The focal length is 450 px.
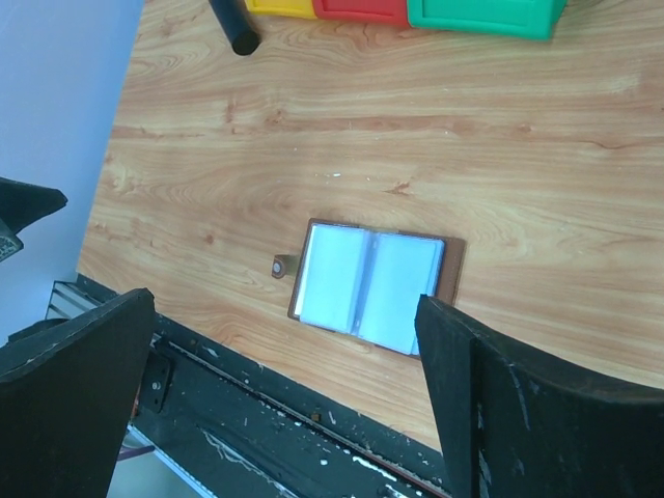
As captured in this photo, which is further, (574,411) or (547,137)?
(547,137)

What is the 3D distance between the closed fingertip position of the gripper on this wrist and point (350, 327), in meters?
0.262

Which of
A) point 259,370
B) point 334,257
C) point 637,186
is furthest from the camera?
point 259,370

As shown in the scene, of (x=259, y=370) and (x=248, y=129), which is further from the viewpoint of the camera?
(x=248, y=129)

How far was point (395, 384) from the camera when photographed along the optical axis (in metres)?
0.381

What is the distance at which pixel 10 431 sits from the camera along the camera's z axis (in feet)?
0.240

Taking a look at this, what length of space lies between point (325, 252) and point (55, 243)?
0.605 m

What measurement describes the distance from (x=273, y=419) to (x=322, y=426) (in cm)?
5.8

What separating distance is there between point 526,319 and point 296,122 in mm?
313

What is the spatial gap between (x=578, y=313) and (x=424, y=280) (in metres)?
0.109

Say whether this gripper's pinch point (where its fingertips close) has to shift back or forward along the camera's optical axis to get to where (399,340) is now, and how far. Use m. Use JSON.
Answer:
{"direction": "forward", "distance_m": 0.224}

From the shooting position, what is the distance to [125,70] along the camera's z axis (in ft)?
2.665

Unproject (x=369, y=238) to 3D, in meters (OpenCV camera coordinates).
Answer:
(0.034, -0.010, 0.408)

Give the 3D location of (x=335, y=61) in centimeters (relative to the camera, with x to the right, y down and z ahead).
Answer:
(0.3, -20.3, 48.1)

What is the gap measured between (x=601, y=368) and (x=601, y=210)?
0.350 ft

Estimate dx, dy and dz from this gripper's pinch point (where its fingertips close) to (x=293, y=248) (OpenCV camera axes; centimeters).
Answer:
(-2.5, -1.8, 32.4)

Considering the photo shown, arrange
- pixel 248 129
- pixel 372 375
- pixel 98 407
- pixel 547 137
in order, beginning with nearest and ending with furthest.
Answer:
pixel 98 407
pixel 547 137
pixel 372 375
pixel 248 129

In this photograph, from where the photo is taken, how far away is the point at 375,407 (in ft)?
1.276

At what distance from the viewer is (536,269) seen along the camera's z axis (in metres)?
0.334

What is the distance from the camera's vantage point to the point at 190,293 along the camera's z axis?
559 millimetres

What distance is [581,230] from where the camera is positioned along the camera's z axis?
0.322 m

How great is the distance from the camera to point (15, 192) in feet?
1.135

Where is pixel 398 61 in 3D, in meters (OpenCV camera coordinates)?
(0.064, -0.181, 0.433)

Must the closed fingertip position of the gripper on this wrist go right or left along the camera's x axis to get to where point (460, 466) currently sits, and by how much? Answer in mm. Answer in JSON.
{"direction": "right", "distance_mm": 47}

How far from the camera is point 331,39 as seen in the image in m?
0.489

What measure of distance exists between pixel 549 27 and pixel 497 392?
0.321m
